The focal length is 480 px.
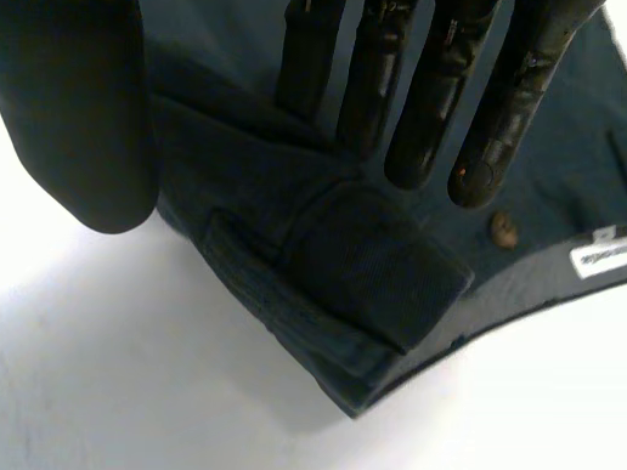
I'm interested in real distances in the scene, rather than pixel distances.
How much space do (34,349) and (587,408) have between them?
243mm

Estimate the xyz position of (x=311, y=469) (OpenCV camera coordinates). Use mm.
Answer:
(-1, 84, 173)

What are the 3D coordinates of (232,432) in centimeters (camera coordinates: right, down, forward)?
(-2.8, 6.8, 16.7)

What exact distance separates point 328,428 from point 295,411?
0.57 inches

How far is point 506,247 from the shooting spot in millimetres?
239

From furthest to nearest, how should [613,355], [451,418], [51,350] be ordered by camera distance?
1. [613,355]
2. [451,418]
3. [51,350]

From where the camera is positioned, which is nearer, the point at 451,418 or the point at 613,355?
the point at 451,418

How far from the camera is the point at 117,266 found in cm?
17.0

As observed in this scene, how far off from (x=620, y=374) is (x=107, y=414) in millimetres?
250

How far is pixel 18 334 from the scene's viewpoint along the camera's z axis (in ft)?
0.50

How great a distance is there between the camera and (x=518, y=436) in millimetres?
214

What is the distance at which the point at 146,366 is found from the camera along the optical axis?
0.16 meters

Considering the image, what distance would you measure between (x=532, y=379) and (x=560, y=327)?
38 millimetres

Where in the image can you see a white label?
(613, 255)

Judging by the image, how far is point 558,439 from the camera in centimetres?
22.2

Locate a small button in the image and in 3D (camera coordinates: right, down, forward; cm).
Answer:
(498, 230), at (9.4, -0.3, 24.1)

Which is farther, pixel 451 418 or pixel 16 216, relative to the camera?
pixel 451 418

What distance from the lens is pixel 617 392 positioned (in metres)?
0.25

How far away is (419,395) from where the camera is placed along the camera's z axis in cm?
20.2
